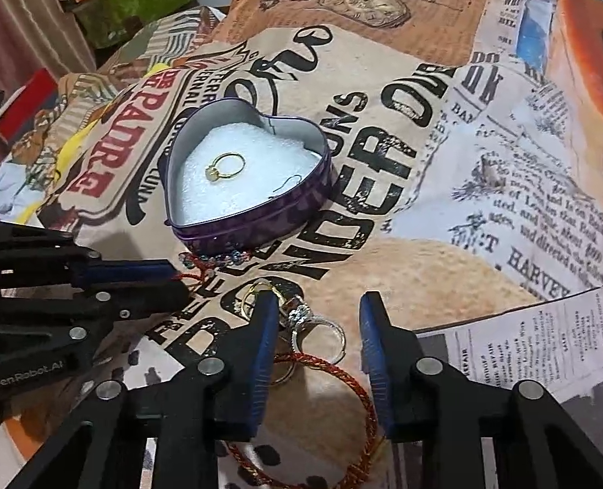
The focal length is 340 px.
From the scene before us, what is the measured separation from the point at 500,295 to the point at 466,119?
157 mm

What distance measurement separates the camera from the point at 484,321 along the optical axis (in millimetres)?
137

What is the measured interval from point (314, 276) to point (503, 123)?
0.210 m

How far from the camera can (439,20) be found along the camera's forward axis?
37.9 cm

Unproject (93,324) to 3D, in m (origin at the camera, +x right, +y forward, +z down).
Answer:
(-0.084, 0.116, 0.034)

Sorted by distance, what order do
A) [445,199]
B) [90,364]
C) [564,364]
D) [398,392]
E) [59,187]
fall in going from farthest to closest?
1. [59,187]
2. [445,199]
3. [564,364]
4. [90,364]
5. [398,392]

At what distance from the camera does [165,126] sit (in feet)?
0.845

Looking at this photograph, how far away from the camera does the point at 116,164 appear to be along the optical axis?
23.6 cm

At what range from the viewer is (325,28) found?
0.298 meters

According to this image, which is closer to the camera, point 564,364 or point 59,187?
point 564,364

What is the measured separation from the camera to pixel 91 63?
134.1 centimetres

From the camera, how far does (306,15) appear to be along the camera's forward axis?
0.329 metres

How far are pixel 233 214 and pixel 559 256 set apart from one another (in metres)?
0.180

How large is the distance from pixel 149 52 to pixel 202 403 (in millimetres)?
1051

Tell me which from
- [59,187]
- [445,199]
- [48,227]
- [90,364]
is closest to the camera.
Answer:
[90,364]

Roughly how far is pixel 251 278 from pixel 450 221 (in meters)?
0.106

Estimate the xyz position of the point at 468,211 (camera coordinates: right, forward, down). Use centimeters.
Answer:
(8.8, 16.4, -1.7)

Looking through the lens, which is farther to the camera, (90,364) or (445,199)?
(445,199)

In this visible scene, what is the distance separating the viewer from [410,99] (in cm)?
21.7

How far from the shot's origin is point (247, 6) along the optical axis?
39.6 centimetres

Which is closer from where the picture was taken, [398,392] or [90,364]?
[398,392]

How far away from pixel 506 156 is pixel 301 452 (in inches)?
8.28

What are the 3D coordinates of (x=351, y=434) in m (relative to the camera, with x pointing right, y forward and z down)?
(0.018, 0.114, 0.073)
